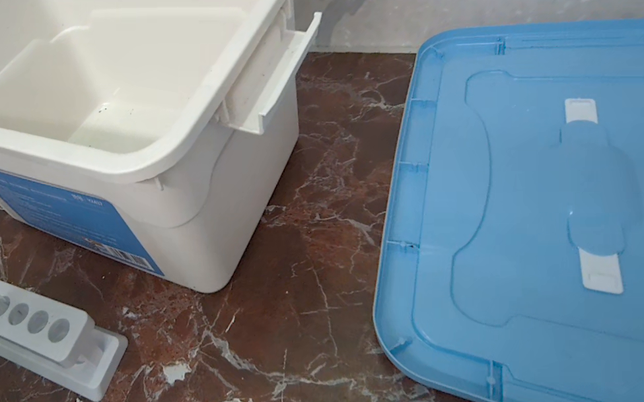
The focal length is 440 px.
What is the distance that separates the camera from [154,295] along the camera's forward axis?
36.0cm

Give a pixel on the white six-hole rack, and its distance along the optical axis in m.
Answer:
[38, 328], 0.303 m

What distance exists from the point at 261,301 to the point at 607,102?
0.311 m

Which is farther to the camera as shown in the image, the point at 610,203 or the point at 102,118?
the point at 102,118

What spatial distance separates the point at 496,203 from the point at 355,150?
0.116m

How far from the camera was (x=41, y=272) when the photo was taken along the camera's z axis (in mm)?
379

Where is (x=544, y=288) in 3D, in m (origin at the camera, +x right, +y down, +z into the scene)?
(0.131, 0.050, 0.343)

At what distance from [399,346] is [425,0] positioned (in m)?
0.346

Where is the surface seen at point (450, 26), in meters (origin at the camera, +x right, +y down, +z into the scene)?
(0.127, -0.175, 0.526)

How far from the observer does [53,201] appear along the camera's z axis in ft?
0.999

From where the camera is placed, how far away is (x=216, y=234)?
308mm

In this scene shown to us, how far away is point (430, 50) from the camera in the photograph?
49.0cm

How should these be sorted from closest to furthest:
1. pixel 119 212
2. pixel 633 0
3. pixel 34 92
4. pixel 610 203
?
pixel 119 212, pixel 610 203, pixel 34 92, pixel 633 0

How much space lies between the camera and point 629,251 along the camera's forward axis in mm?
356

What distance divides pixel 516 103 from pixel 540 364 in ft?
0.694

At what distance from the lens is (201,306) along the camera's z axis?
35.1 cm

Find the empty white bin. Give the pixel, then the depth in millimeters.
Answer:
[114,98], 511 millimeters

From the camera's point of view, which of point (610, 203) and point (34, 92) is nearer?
point (610, 203)

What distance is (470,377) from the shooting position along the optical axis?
1.028 ft
